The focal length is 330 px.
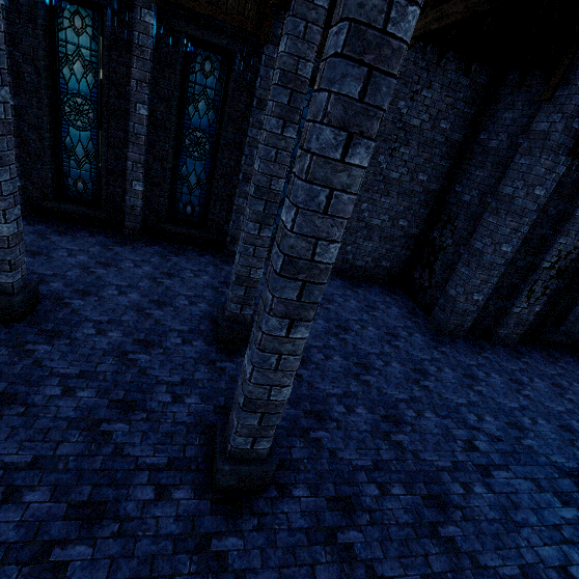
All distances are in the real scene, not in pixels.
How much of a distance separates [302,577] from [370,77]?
15.4 feet

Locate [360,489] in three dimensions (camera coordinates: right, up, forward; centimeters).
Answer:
(100, -282, 458)

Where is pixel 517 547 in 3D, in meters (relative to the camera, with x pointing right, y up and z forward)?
(3.12, -3.54, 4.40)

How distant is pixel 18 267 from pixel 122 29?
21.0 feet

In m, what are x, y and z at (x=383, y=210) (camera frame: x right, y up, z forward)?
(3.15, 2.64, 11.19)

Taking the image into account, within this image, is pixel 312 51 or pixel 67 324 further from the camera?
pixel 67 324

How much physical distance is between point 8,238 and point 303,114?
793 centimetres

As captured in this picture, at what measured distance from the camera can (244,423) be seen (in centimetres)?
365

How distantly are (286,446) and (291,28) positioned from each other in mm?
5907

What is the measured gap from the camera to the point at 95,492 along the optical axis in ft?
12.1

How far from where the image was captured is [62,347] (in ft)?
18.1

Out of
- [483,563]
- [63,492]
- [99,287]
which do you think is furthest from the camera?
[99,287]

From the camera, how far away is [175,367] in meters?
5.76

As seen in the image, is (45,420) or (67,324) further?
(67,324)

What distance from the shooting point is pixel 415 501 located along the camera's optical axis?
4.63 metres

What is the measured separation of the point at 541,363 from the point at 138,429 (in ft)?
36.6

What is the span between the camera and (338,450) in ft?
16.7

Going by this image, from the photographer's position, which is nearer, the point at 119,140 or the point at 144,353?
the point at 144,353

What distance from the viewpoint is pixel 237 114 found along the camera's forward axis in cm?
937

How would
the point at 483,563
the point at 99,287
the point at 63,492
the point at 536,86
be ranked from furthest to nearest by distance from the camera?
the point at 536,86 → the point at 99,287 → the point at 483,563 → the point at 63,492

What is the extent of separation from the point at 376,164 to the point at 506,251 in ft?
14.9

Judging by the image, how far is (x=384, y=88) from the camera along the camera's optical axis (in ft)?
7.79

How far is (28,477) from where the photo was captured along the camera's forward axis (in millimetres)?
3650
